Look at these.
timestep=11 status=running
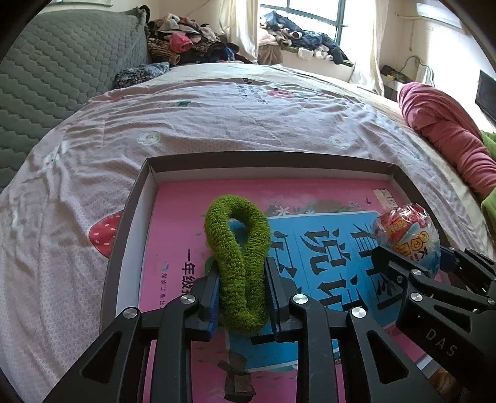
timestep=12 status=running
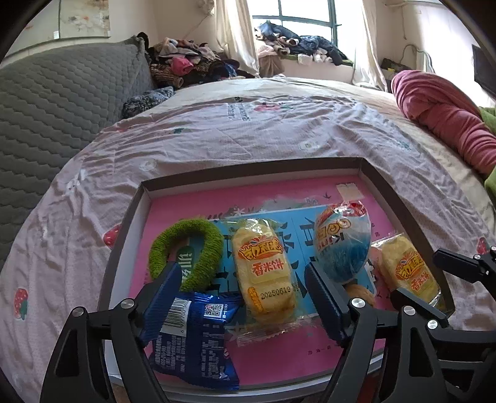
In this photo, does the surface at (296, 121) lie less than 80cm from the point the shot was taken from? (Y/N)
Y.

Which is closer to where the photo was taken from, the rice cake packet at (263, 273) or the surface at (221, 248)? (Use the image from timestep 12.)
rice cake packet at (263, 273)

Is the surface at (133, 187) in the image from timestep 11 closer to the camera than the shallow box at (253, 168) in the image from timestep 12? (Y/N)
Y.

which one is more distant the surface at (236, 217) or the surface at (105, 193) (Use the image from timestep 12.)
surface at (105, 193)

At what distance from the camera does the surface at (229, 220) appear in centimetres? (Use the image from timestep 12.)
20.4

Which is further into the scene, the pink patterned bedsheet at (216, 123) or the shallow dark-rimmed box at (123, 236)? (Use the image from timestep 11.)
pink patterned bedsheet

